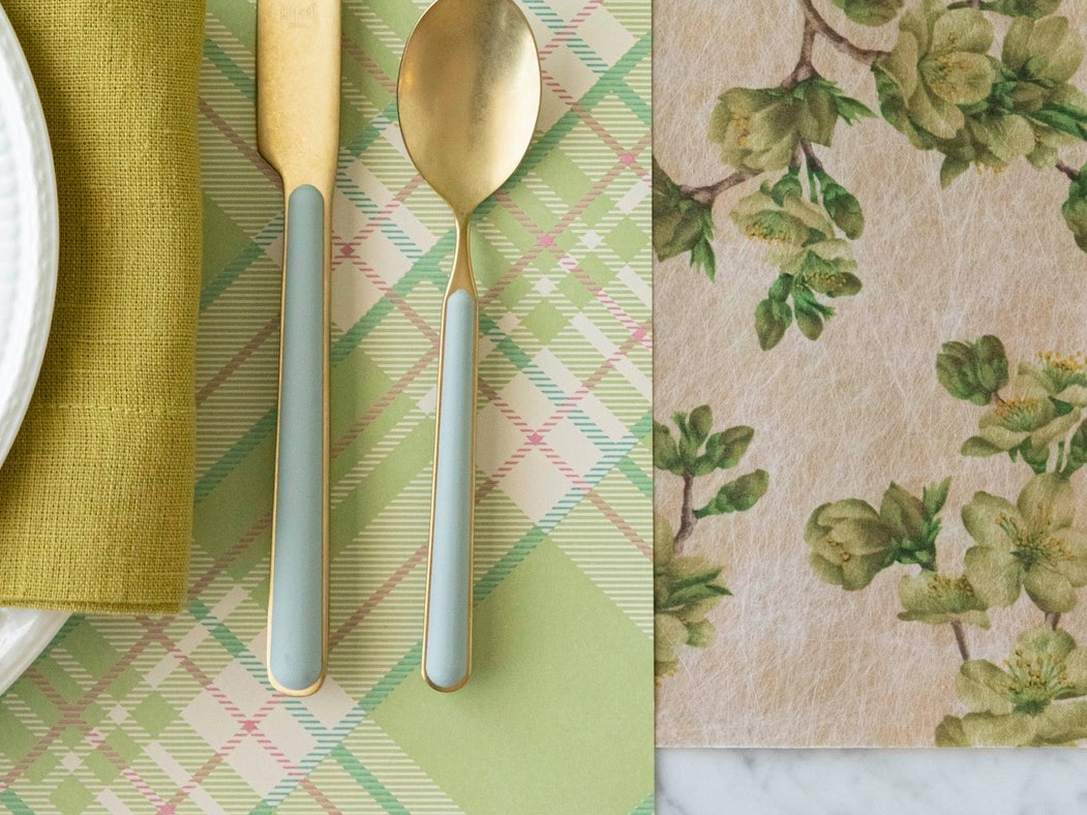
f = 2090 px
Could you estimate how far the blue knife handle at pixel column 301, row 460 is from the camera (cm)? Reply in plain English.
Seen from the camera, the blue knife handle at pixel column 301, row 460 lies at a depth of 48.1 centimeters.
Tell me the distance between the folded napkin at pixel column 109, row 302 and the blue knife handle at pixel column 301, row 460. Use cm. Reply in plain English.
Taking depth into account, the folded napkin at pixel column 109, row 302 and the blue knife handle at pixel column 301, row 460 are 5.9 centimeters apart.
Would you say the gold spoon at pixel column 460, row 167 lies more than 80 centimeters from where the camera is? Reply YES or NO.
NO.
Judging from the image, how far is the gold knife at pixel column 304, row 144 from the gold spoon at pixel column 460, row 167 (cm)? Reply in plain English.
The distance separating the gold knife at pixel column 304, row 144 and the gold spoon at pixel column 460, row 167 is roughly 3.8 centimeters.
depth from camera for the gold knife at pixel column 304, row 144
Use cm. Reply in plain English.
Seen from the camera, the gold knife at pixel column 304, row 144 lies at a depth of 48.9 centimeters.
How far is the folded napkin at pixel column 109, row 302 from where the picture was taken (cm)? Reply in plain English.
In this image, the depth of the folded napkin at pixel column 109, row 302 is roughly 46.5 centimeters.
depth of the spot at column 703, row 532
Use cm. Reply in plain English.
The distance from the camera to the spot at column 703, row 532 is 49.8 centimeters.
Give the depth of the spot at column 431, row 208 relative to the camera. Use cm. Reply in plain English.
Measured from the camera, the spot at column 431, row 208 is 49.9 centimeters away.
